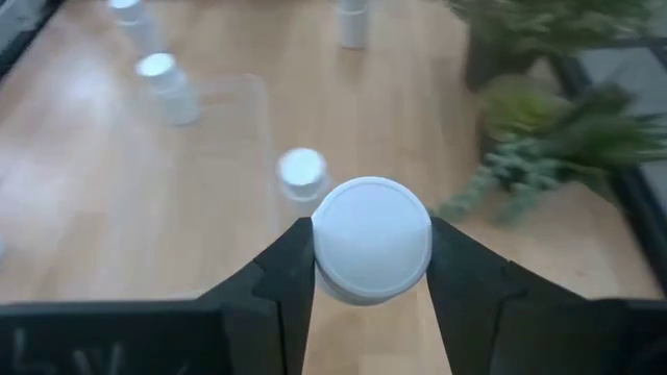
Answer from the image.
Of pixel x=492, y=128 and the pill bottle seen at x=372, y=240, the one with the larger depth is pixel x=492, y=128.
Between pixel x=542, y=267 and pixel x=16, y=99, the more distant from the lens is pixel x=16, y=99.
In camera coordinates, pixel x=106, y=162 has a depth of 37 cm.
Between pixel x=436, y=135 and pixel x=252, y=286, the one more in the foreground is pixel x=252, y=286.
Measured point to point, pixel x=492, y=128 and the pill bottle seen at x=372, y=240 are 24 cm apart.
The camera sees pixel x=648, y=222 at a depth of 28 cm.
